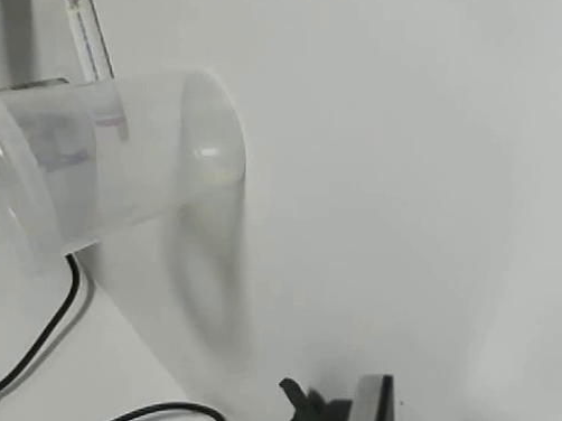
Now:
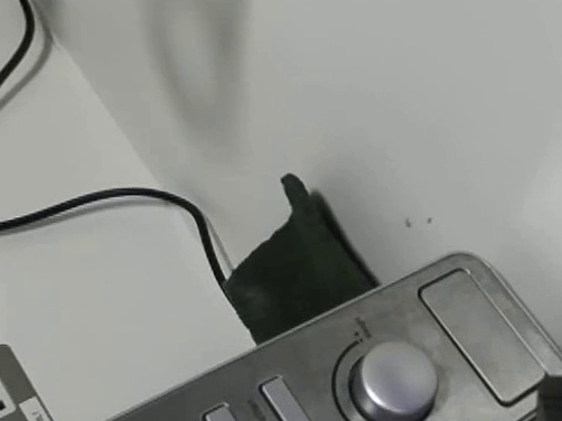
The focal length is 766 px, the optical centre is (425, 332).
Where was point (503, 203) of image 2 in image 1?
[452, 382]
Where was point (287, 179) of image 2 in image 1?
[284, 383]
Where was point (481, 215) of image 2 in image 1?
[438, 394]
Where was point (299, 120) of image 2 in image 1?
[292, 332]
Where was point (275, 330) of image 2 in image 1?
out of view
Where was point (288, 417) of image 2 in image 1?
out of view
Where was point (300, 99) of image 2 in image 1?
[291, 316]
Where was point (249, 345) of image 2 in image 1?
out of view
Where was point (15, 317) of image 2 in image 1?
out of view
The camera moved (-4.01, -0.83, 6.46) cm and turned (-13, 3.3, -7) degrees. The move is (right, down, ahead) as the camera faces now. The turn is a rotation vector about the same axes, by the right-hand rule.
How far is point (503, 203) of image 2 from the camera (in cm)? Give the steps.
In image 1: (452, 382)
Lens distortion: small
With the camera's turn undone = (452, 382) rotated by (13, -3.3, 7) degrees = (412, 208)
Disparity in x = 412 − 503 = -91 px
Pixels from centre = 412 − 425 = -13 px
Depth = (focal length × move right − pixels from centre × move ahead) / disparity = (766 × (-4.01) − (-13) × 6.46) / (-91) = (-3071.66 − (-83.98)) / (-91) = -2987.68 / (-91) = 32.8 cm
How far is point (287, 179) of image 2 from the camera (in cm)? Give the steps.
In image 1: (284, 383)
Lens distortion: small
With the camera's turn undone = (284, 383) rotated by (13, -3.3, 7) degrees = (241, 187)
Disparity in x = 241 − 287 = -46 px
Pixels from centre = 241 − 425 = -184 px
Depth = (focal length × move right − pixels from centre × move ahead) / disparity = (766 × (-4.01) − (-184) × 6.46) / (-46) = (-3071.66 − (-1188.64)) / (-46) = -1883.02 / (-46) = 40.9 cm
